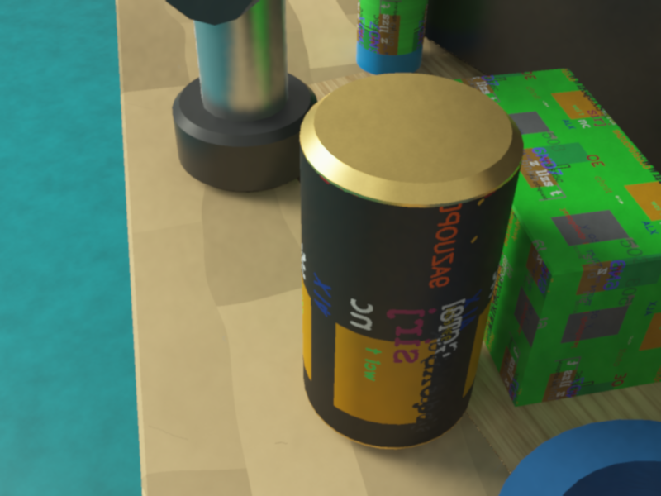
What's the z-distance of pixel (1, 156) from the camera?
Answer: 1666 mm
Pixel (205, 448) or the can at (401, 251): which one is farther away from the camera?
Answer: Pixel (205, 448)
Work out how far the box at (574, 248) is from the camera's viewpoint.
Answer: 265 mm
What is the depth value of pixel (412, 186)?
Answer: 209 mm
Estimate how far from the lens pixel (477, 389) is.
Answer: 311 mm
